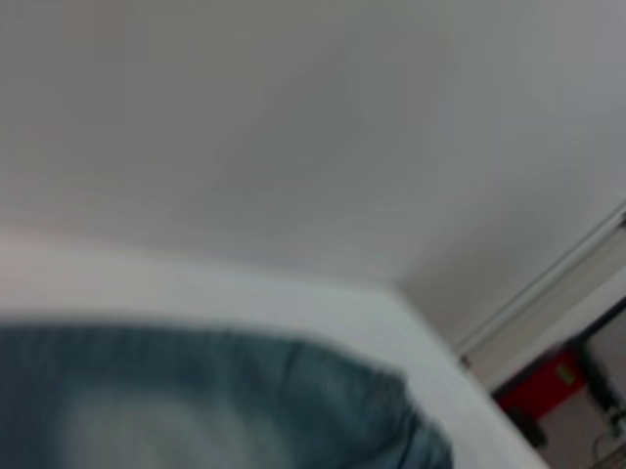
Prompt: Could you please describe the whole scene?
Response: The view is blurry, with blue, denim-like fabric lying on a white surface in the lower part. A plain grey area fills most of the upper part. At the right edge are a pale strip, a red object and some dark items.

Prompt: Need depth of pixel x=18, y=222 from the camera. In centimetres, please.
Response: 43.9 cm, roughly.

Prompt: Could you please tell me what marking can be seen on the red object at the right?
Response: A small green patch

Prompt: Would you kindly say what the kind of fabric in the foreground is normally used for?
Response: Making clothes

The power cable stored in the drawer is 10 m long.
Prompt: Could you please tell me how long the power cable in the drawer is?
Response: 10 m

